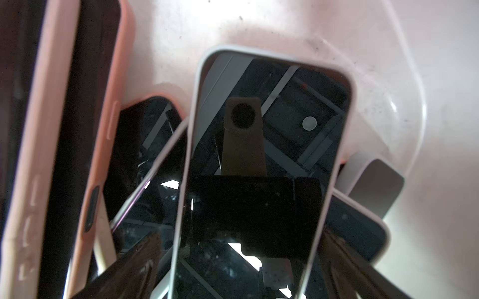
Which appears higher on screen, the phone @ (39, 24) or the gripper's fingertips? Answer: the phone @ (39, 24)
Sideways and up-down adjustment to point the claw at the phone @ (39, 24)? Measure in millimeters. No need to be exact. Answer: 79 mm to the left / 99 mm up
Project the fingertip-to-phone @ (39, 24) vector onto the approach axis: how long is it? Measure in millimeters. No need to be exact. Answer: 17 mm
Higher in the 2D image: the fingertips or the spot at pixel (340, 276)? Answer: the fingertips
